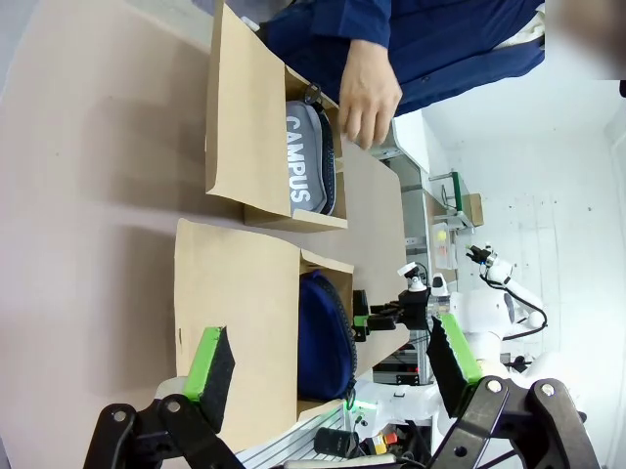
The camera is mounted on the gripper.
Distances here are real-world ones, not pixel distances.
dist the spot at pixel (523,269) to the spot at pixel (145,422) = 137.7 inches
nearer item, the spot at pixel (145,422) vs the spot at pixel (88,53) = the spot at pixel (145,422)
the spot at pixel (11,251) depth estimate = 9.3 inches
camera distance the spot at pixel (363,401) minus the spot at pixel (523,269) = -74.8 inches
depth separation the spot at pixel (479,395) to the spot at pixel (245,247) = 12.4 inches
